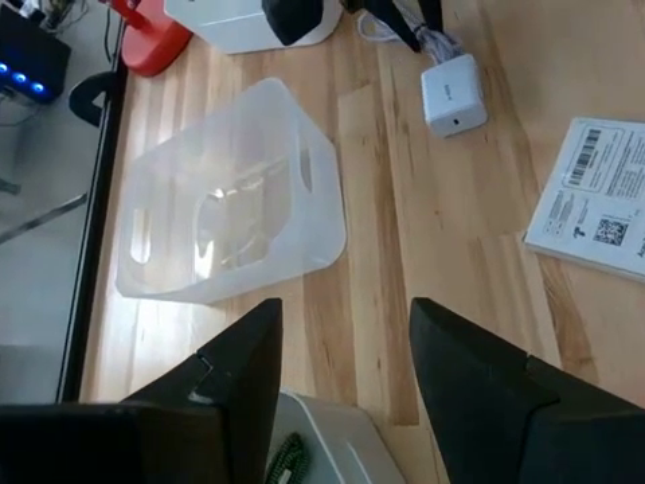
What distance separates the surface at x=222, y=305 from the camera?
a) 351.8 cm
b) 40.7 cm
c) 83.5 cm
d) 171.4 cm
-> b) 40.7 cm
How far is it from the surface at x=375, y=190 over to the surface at x=49, y=301?
a) 151.3 cm
b) 266.4 cm
-> b) 266.4 cm
Which is nearer to the camera, would you say: the surface at x=527, y=57 or the surface at x=49, y=301?
a) the surface at x=49, y=301
b) the surface at x=527, y=57
-> b) the surface at x=527, y=57
Camera-to-surface at x=375, y=190 range?
a) 23.3 cm
b) 34.9 cm
c) 52.4 cm
d) 15.5 cm
-> b) 34.9 cm
